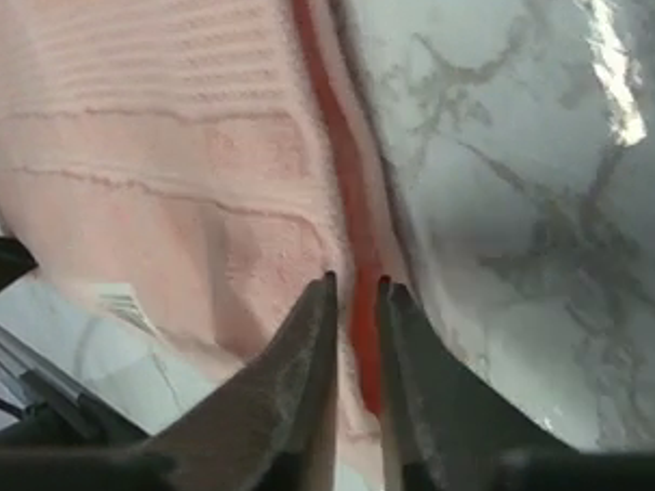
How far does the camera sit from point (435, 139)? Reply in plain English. The distance between the lens and point (435, 139) is 140 mm.
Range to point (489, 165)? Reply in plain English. Point (489, 165) has a depth from the camera of 132 mm.
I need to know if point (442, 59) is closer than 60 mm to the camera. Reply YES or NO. NO.
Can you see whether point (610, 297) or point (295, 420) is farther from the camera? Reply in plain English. Comparing how far point (610, 297) and point (295, 420) are from the camera, the farther is point (610, 297).
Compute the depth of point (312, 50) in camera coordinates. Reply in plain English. The z-distance from the camera to point (312, 50) is 154 mm.
